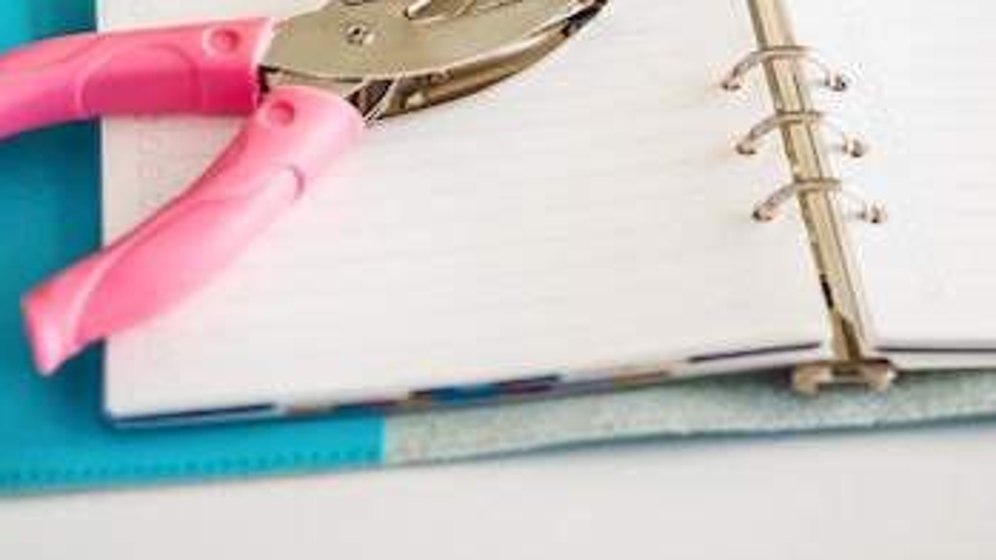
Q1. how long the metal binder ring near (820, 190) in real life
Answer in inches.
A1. 1.0 inches.

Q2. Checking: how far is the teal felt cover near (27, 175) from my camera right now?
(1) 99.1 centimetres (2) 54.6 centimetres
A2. 2

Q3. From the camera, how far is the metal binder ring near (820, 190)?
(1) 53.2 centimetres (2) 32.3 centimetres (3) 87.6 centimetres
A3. 1

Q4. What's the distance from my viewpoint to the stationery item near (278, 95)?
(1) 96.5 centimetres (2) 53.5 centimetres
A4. 2

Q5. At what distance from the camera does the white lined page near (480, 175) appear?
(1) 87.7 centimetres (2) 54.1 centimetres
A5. 2

